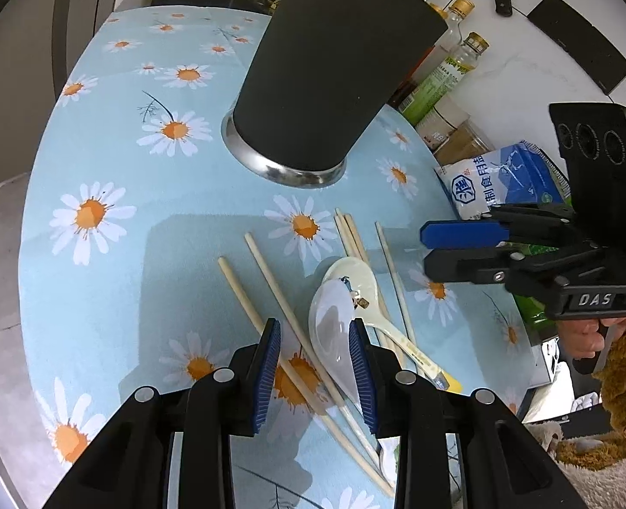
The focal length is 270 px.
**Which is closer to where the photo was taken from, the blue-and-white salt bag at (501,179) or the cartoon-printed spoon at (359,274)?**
cartoon-printed spoon

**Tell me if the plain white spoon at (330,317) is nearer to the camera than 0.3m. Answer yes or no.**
yes

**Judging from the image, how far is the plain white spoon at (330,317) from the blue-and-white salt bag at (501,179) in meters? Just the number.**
0.307

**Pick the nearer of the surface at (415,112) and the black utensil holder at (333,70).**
black utensil holder at (333,70)

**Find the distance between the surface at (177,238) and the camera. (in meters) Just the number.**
0.144

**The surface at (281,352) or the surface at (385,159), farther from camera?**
surface at (385,159)

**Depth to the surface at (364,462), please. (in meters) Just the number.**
0.125

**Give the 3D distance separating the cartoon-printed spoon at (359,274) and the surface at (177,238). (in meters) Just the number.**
0.117

